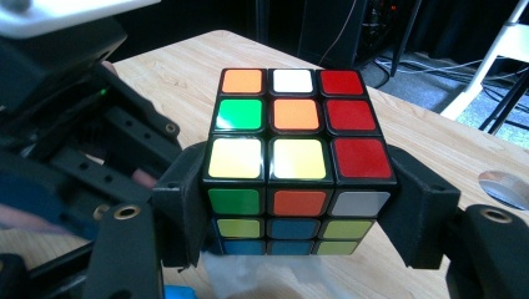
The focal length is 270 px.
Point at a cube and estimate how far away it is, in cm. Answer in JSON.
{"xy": [293, 155], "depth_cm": 7.5}
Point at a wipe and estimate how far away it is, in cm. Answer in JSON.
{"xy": [268, 275], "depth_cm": 20.2}
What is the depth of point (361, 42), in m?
1.527
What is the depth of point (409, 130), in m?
0.332
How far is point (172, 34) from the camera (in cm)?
117.2
